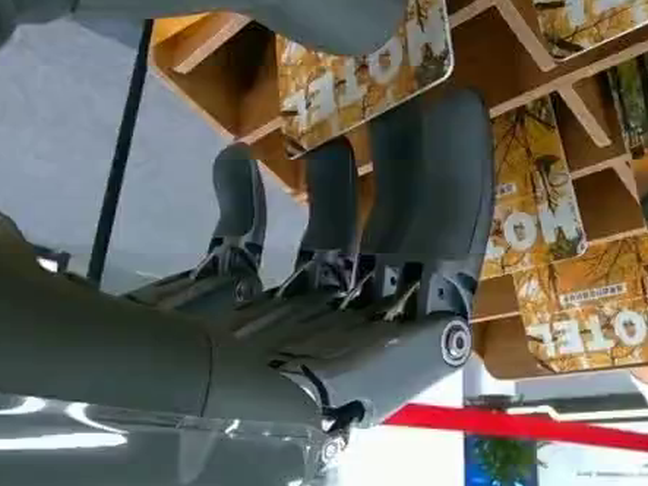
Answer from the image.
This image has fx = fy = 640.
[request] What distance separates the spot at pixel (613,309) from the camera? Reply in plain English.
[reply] From where the picture was taken, the spot at pixel (613,309) is about 18.3 cm away.
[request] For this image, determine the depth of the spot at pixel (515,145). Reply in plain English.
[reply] Measured from the camera, the spot at pixel (515,145) is 16.3 cm away.
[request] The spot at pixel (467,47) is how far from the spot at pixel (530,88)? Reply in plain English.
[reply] The real-world distance between the spot at pixel (530,88) and the spot at pixel (467,47) is approximately 2.8 cm.
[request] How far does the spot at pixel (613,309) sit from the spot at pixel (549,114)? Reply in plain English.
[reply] Straight-line distance, the spot at pixel (549,114) to the spot at pixel (613,309): 6.6 cm.
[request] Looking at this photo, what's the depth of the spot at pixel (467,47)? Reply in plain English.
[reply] The range from the camera to the spot at pixel (467,47) is 16.1 cm.
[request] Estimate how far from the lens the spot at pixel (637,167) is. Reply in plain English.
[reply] The range from the camera to the spot at pixel (637,167) is 13.9 cm.
